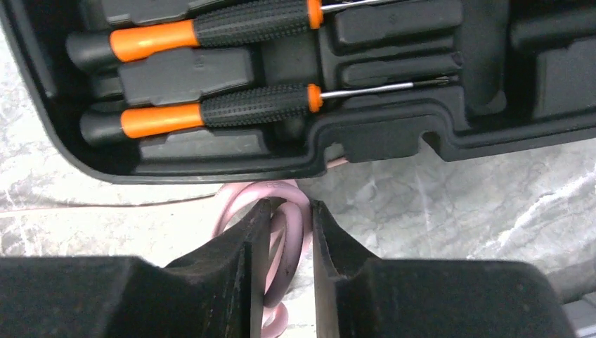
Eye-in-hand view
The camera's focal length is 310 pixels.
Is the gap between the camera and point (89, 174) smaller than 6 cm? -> no
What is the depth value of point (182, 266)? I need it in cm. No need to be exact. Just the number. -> 7
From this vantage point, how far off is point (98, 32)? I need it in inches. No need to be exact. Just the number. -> 4
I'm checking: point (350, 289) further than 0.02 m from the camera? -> yes
